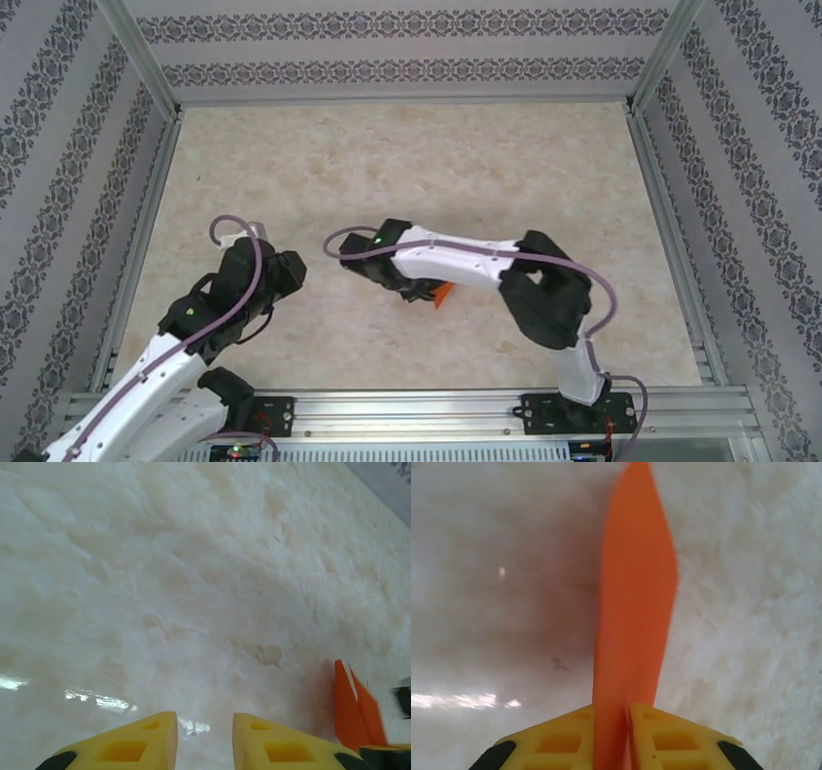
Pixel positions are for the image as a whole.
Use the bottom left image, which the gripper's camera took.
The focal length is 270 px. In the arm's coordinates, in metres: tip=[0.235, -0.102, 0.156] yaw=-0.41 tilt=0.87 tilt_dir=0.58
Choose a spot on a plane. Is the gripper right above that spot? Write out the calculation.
Plane: pixel (352, 707)
Where the gripper would land: (104, 706)
Offset right in the image ≈ 0.261 m
Offset up in the image ≈ -0.004 m
Image right, in the arm's axes = (cos(yaw), sin(yaw)) = (cos(-0.41), sin(-0.41)) = (0.917, -0.399)
Image up, in the arm's axes = (-sin(yaw), cos(yaw)) = (0.399, 0.917)
Move = offset right × image right + offset up × image up = 0.261 × (0.917, -0.399) + (-0.004) × (0.399, 0.917) = (0.238, -0.108) m
Target = tip + move = (0.235, -0.102) + (0.238, -0.108) = (0.473, -0.210) m
Length of the move = √(0.238² + (-0.108)²) = 0.261 m
Lined up (within 0.02 m)? 0.261 ≥ 0.02, so no
